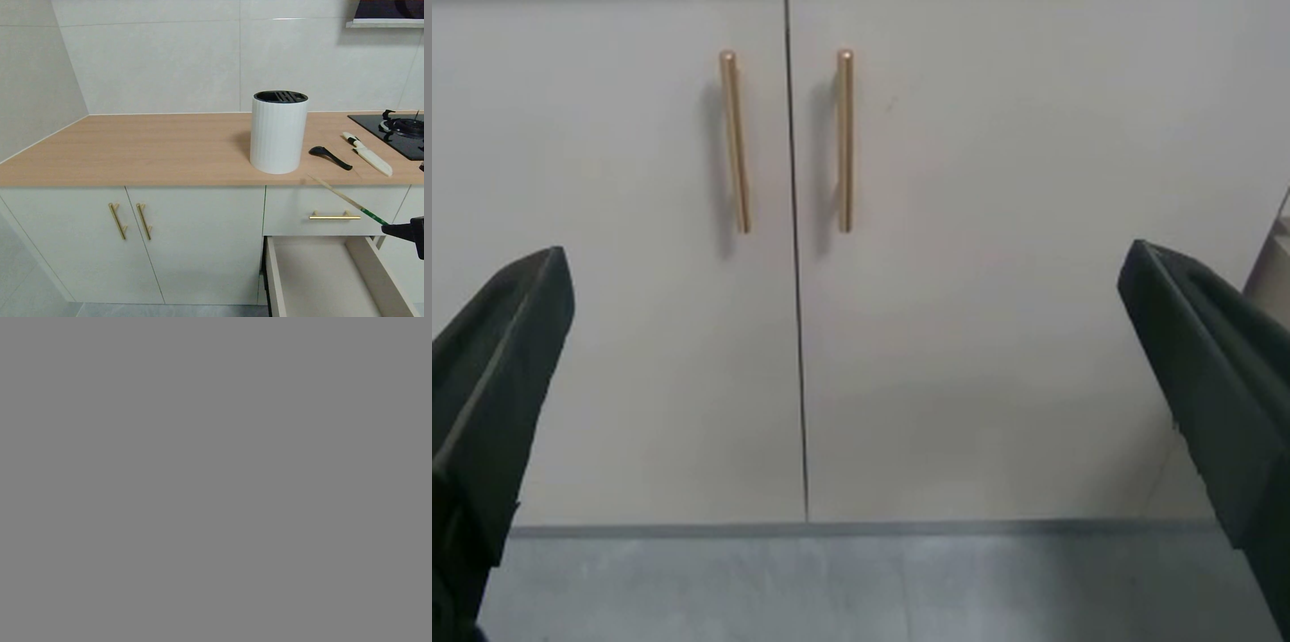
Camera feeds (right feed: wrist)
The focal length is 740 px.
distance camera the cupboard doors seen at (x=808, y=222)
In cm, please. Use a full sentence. From where the picture was taken, the cupboard doors seen at (x=808, y=222) is about 59.2 cm away.
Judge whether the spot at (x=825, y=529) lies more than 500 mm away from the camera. Yes.
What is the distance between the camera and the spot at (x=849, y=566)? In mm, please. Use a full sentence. In this image, the depth of the spot at (x=849, y=566) is roughly 956 mm.
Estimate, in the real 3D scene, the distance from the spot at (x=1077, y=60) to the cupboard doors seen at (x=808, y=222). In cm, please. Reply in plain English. Straight-line distance, the spot at (x=1077, y=60) to the cupboard doors seen at (x=808, y=222): 23.0 cm.
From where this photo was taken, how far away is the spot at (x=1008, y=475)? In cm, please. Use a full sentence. Along the camera's viewing axis, the spot at (x=1008, y=475) is 84.0 cm out.
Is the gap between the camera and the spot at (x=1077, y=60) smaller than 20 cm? No.
